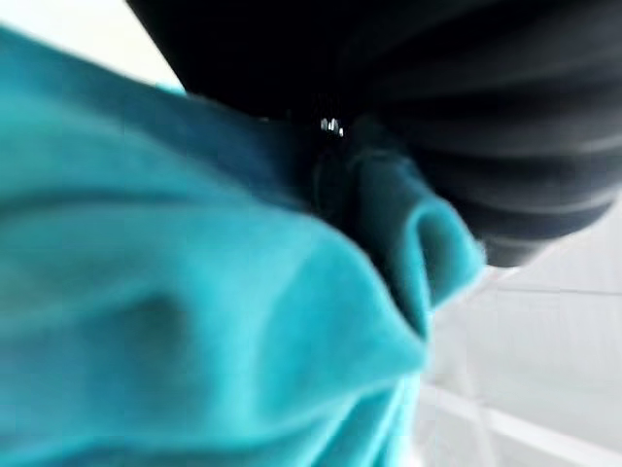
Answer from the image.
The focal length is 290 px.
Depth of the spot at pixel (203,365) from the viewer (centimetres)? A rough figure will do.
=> 5 centimetres
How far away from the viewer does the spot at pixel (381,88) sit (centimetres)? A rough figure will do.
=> 7 centimetres
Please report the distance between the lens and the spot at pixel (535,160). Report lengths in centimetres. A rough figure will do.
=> 6 centimetres
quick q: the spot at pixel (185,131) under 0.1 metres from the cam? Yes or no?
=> Yes
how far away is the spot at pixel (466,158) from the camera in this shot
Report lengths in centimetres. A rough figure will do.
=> 7 centimetres
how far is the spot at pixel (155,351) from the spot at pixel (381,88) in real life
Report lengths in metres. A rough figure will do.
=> 0.07 metres
